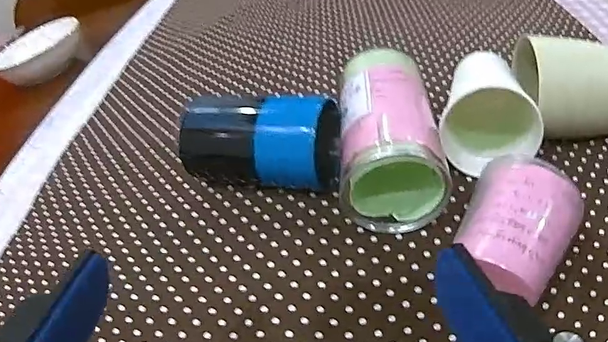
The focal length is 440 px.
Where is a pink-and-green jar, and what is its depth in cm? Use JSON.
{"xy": [391, 141], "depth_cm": 24.1}
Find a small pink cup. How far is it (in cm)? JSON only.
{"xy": [519, 222], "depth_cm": 18.1}
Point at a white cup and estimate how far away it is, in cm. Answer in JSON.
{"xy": [491, 112], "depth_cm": 27.0}
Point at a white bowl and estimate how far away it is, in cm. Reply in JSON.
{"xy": [35, 59], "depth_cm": 59.1}
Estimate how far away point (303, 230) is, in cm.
28.2
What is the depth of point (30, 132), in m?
0.495
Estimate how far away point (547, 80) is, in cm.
25.0
